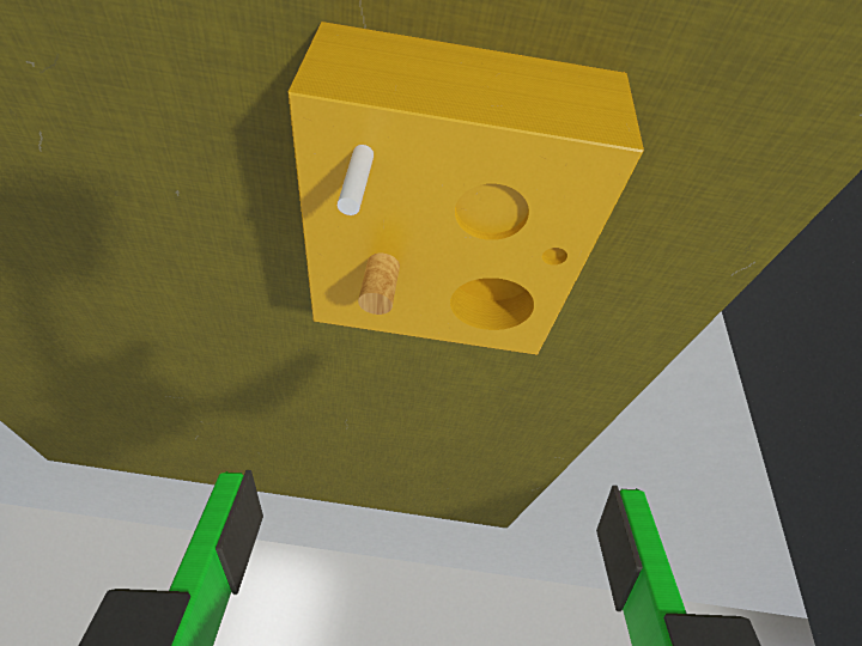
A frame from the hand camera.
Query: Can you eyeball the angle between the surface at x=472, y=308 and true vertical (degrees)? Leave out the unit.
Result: 0
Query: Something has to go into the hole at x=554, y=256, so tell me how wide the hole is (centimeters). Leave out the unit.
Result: 1
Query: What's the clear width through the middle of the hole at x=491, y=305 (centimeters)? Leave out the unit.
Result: 3
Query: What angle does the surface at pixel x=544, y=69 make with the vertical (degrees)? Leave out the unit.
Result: 0
